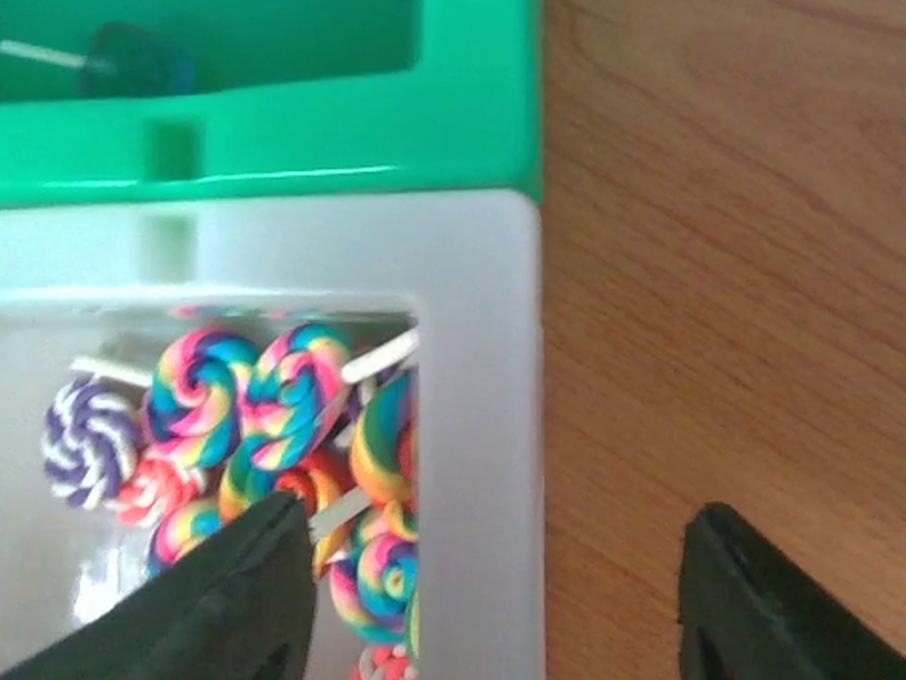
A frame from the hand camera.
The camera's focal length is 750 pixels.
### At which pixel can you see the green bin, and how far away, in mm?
[267, 126], 71 millimetres

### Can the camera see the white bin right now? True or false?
true

